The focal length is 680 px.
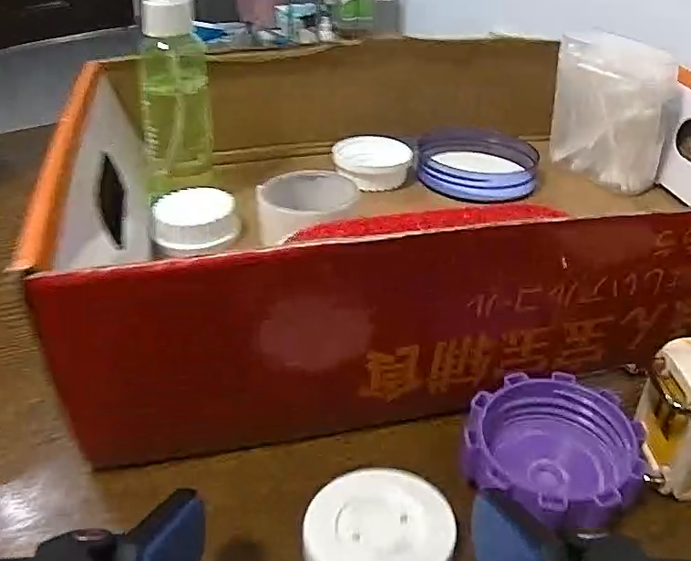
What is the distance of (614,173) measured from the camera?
0.359 meters

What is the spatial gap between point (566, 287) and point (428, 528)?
8.1 cm

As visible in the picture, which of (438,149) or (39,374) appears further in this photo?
(438,149)

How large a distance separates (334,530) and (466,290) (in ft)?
0.243

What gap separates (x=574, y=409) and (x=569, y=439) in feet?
0.038

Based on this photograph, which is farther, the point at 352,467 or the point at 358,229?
the point at 358,229

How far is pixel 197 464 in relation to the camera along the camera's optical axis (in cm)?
19.8

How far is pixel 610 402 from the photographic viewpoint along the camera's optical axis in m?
0.192

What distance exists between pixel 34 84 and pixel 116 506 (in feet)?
11.819

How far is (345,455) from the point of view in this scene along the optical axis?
0.664 ft

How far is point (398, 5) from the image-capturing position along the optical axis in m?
1.908

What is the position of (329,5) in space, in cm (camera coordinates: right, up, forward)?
(-4.4, 79.1, 184.6)

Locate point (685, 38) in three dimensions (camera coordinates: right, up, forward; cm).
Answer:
(51.8, 38.0, 91.0)

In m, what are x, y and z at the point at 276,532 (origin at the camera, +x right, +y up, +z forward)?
(-0.019, -0.069, 0.178)

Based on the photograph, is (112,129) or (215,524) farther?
(112,129)

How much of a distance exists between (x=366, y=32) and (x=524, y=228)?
6.188 feet

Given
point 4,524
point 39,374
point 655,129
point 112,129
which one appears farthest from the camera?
point 655,129

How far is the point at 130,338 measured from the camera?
16.9 centimetres

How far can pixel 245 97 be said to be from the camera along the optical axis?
1.205ft

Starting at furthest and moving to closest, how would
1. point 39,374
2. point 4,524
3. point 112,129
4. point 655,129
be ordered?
point 655,129 > point 112,129 > point 39,374 > point 4,524

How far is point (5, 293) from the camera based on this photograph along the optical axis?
0.901ft

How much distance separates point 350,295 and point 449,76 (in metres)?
0.253

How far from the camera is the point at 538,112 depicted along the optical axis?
41.0 centimetres
